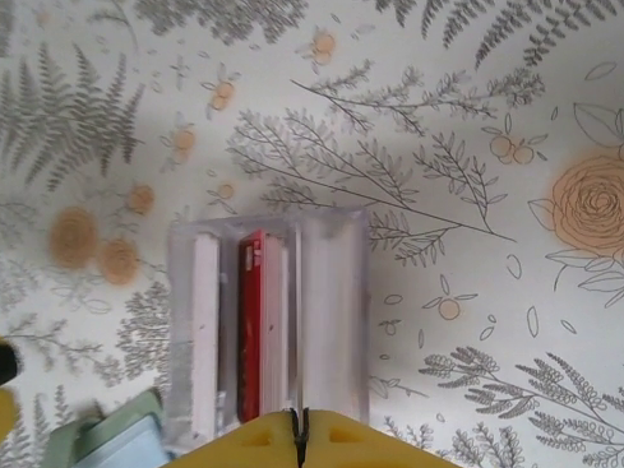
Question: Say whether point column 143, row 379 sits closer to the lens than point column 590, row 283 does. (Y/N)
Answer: N

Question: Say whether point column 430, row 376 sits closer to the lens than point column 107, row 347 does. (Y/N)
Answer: Y

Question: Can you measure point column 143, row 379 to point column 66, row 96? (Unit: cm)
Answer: 19.2 cm

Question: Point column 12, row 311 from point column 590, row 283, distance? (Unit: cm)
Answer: 33.5 cm

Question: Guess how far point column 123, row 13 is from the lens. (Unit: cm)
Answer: 31.5 cm

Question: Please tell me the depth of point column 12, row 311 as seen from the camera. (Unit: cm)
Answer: 32.0 cm

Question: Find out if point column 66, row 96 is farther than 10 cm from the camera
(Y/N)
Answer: Y

